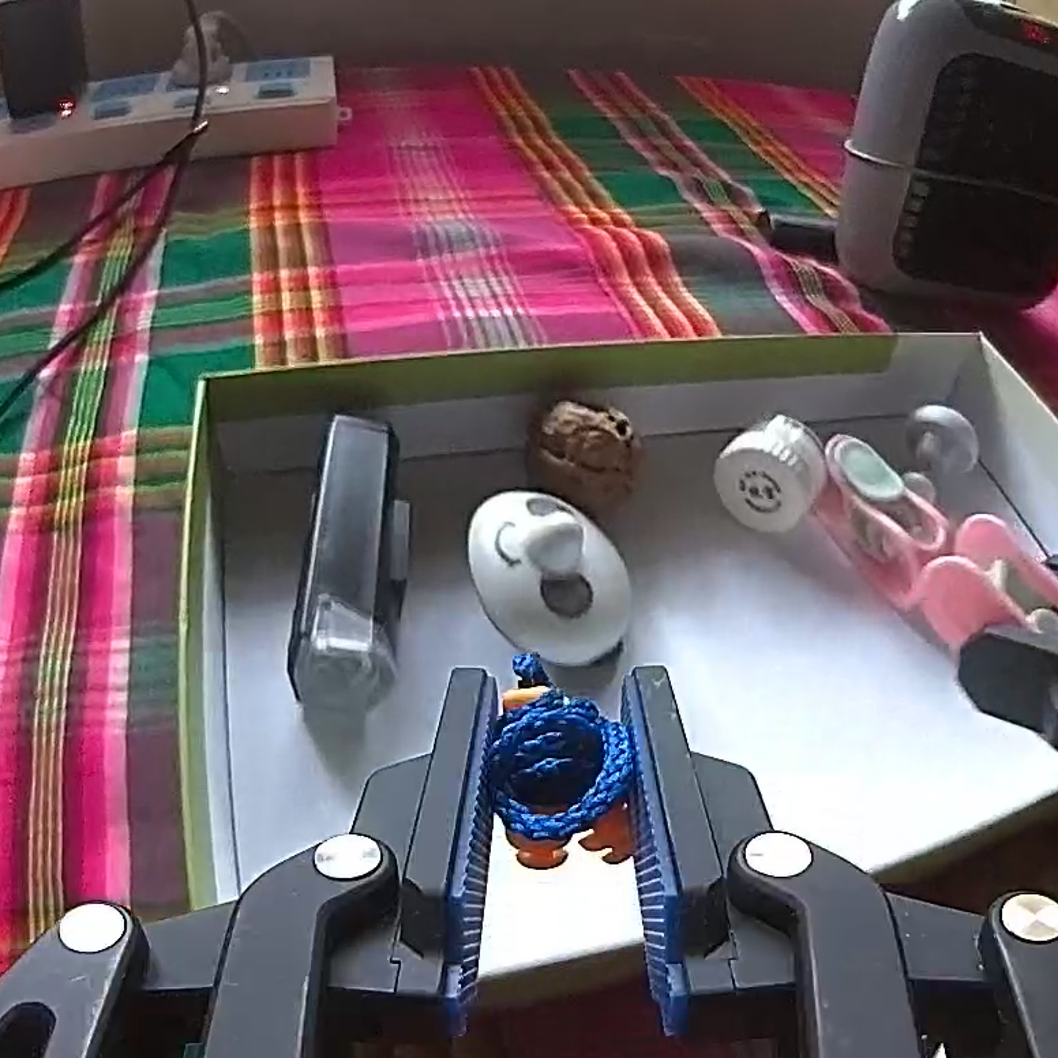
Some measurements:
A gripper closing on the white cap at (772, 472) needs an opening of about three centimetres.
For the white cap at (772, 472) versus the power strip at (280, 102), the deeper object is the power strip.
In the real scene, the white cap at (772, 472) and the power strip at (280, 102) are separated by twenty-nine centimetres, point to point.
